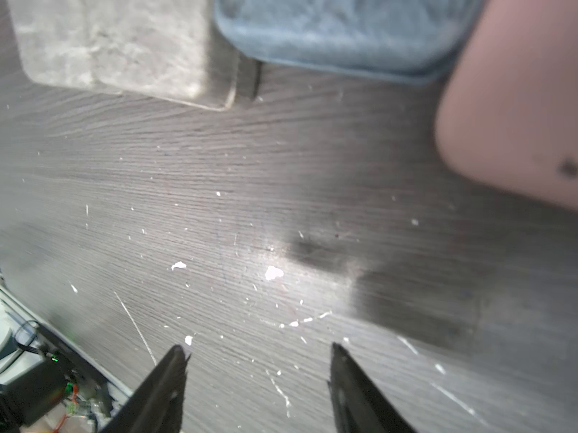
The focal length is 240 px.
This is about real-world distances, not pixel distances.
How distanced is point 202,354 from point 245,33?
0.20 m

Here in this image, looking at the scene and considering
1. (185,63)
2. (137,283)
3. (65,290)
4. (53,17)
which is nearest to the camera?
(185,63)

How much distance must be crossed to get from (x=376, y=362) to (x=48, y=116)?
29.1 cm

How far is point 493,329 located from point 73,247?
0.34 m

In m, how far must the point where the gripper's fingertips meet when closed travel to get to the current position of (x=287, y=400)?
0.08

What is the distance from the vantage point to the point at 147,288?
0.19 metres

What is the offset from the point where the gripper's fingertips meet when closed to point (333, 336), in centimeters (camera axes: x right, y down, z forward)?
(3.1, 0.4, 2.8)

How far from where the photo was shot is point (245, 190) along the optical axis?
0.12 metres

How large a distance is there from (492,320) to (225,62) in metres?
0.12

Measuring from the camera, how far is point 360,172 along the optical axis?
96 millimetres

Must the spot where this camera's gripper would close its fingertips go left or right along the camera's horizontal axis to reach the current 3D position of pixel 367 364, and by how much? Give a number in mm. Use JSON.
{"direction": "right", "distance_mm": 46}

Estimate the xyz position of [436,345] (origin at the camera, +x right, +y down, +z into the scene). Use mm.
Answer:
(57, 47, 102)

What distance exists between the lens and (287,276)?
0.410 ft

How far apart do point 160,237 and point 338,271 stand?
12.4 centimetres

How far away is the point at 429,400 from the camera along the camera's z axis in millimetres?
110

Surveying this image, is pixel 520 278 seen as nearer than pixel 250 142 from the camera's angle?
Yes

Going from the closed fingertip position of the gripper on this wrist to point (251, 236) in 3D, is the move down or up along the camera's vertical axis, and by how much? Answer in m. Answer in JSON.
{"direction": "up", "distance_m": 0.041}

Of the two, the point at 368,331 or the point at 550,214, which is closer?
the point at 550,214

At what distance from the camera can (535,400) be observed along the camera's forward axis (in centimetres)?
9.3

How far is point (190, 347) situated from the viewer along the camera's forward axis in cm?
18.7

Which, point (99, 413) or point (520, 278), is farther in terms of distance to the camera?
point (99, 413)

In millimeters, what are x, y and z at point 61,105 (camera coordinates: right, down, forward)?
(-178, -81, 172)

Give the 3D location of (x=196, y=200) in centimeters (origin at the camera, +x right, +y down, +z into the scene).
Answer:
(-5.5, -0.9, 13.8)

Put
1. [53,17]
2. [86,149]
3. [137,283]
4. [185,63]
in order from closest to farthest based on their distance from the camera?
[185,63] < [53,17] < [86,149] < [137,283]

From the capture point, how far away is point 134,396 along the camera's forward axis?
0.07 meters

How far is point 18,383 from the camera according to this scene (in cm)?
27.4

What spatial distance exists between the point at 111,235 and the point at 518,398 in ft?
0.85
